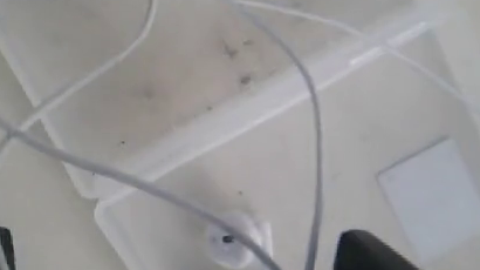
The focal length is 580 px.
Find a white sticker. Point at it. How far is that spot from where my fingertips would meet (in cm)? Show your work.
Where the fingertips would meet: at (171, 264), depth ≈ 12.0 cm
White sticker: at (433, 198), depth ≈ 17.5 cm
Forward = object depth − fingertip depth = 17.5 − 12.0 = 5.5 cm
Right of the fingertips ≈ 7.9 cm
Down from the fingertips ≈ -0.5 cm
Straight-line distance = √(forward² + right² + down²) = √(5.5² + 7.9² + (-0.5)²) = 9.6 cm
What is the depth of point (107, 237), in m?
0.170
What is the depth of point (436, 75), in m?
0.170
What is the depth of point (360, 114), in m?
0.170
